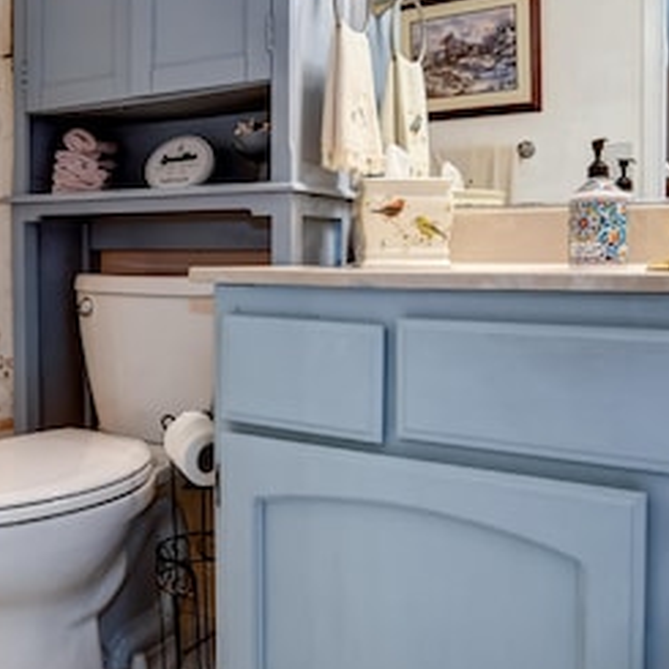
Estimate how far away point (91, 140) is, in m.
1.783
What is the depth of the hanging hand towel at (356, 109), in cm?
137.6
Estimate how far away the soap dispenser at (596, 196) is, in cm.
115.9
